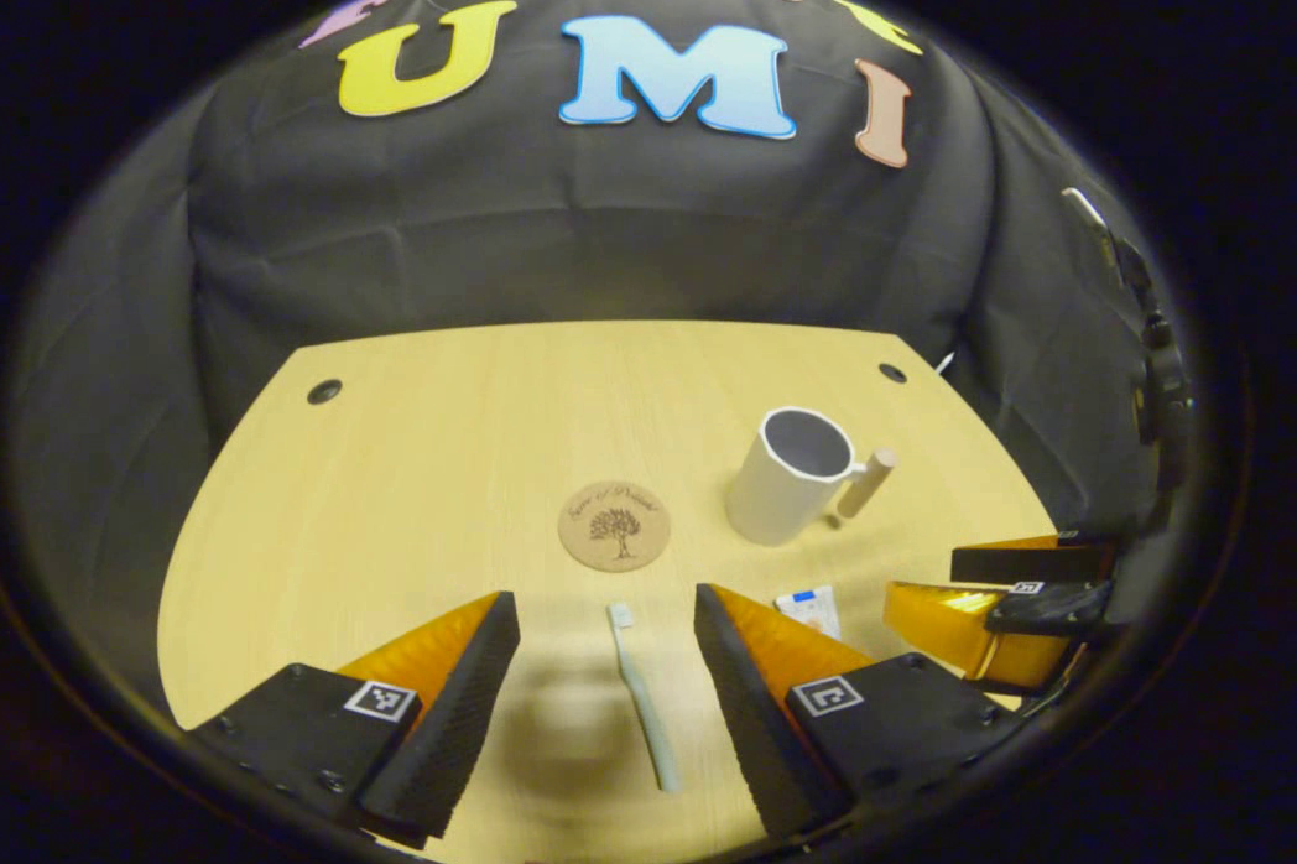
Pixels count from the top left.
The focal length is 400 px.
> Where along the depth axis is the toothpaste tube, counting from the camera?
A: 26.6 cm
B: 38.6 cm
C: 12.7 cm
D: 18.4 cm
A
> How wide is the round cork coaster from the gripper's point of view?
A: 6.0 cm
B: 9.5 cm
B
> How far are the toothpaste tube near column 810, row 604 and the white cup near column 771, row 474 from each other?
A: 21.5 cm
B: 13.3 cm
B
